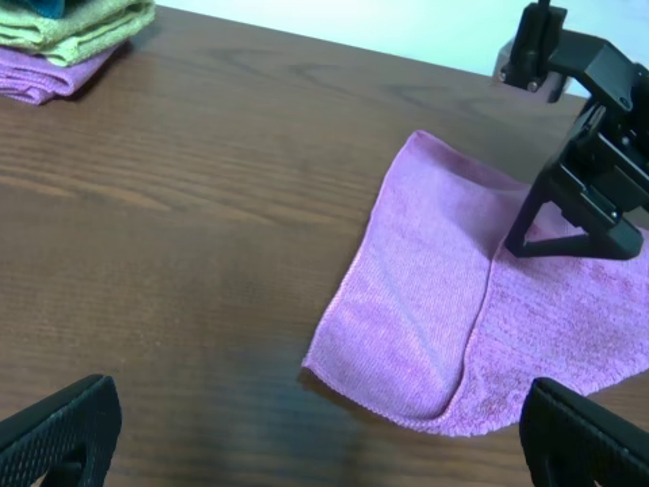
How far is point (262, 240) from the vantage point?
12.12 inches

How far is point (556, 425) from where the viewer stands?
8.3cm

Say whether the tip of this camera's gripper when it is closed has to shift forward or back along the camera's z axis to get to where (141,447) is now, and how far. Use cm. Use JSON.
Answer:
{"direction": "forward", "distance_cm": 10.6}

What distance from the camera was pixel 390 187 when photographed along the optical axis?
1.256ft

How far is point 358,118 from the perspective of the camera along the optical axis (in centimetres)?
45.4

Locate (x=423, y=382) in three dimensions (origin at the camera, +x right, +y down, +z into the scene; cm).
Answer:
(5.8, 8.2, 25.9)

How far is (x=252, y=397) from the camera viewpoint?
230 mm

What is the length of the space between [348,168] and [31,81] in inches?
10.48

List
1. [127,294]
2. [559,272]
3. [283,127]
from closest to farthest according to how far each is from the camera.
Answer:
[127,294] < [559,272] < [283,127]

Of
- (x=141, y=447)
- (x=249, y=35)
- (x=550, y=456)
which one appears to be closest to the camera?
(x=550, y=456)

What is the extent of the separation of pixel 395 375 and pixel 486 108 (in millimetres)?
402

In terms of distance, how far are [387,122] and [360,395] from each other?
306 mm

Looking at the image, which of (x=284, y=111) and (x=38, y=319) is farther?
(x=284, y=111)

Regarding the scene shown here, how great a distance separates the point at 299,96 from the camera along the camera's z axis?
45.7 cm

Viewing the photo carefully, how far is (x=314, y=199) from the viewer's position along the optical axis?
351mm

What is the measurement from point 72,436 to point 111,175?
0.28m

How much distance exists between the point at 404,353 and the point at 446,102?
362mm

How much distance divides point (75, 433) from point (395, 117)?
447 millimetres

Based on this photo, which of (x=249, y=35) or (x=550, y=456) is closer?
(x=550, y=456)

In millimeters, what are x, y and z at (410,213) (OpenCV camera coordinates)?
(71, -25, 365)

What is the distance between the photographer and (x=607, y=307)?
341mm

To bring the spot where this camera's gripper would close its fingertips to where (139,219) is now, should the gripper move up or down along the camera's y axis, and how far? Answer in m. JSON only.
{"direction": "up", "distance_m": 0.050}

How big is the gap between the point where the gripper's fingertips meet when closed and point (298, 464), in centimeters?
13.9

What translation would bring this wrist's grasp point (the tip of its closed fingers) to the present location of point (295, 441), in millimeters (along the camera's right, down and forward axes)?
(-12, 66, 125)

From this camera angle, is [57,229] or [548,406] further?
[57,229]

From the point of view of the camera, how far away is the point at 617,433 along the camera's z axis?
0.07 meters

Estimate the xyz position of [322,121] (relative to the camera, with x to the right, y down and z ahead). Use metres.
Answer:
(-0.002, -0.121, 0.434)
